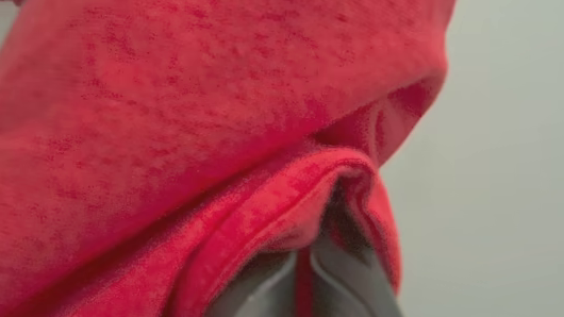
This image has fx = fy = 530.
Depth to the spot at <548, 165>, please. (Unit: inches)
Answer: 21.7 inches.
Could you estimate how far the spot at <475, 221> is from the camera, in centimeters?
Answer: 58.6 centimeters.
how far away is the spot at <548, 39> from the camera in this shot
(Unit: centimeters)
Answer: 52.5 centimeters.
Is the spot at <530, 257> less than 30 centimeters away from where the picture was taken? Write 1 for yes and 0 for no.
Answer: 0
